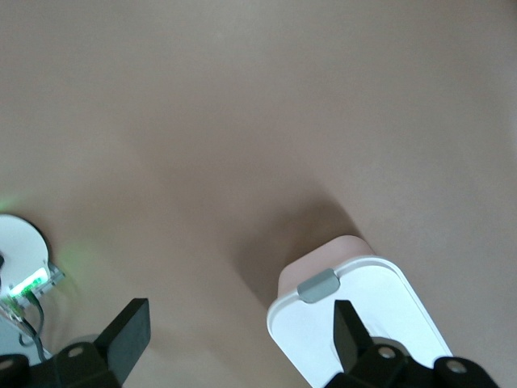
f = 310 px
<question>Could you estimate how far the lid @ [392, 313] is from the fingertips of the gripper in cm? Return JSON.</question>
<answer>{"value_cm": 42.5}</answer>
